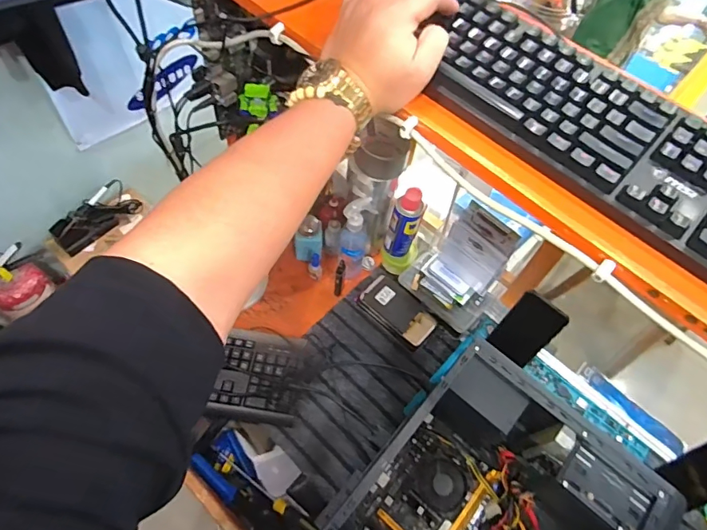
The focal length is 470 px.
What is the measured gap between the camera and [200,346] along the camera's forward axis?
28.3 centimetres

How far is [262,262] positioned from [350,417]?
0.512 metres

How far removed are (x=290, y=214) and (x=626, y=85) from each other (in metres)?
0.323

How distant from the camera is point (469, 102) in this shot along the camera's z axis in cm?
43.0

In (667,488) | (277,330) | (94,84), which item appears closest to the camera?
(667,488)

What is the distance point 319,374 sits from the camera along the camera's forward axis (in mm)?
817

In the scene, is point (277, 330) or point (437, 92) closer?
point (437, 92)

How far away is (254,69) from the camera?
70.4 centimetres

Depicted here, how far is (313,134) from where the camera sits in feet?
1.239

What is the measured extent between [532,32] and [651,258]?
24.0 cm

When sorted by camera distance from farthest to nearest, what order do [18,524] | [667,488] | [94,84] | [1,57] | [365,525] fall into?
[94,84]
[1,57]
[365,525]
[667,488]
[18,524]

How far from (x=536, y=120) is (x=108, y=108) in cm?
116.3

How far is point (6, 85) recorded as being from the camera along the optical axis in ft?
3.411

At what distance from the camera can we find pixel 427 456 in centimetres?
74.4

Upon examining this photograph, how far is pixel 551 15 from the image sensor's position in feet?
2.101

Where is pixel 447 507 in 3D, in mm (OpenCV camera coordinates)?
(137, 353, 685)

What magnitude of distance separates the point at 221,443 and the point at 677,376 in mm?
1657

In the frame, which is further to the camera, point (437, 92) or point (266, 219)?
point (437, 92)

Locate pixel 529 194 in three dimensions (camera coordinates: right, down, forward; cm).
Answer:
(15.5, -6.2, 41.2)

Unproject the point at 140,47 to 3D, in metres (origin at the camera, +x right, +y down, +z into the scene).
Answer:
(-0.256, -0.261, 0.564)

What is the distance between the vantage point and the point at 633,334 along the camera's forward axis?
158.3 cm

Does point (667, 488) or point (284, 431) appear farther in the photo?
point (284, 431)

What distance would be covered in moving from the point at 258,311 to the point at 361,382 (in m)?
0.235
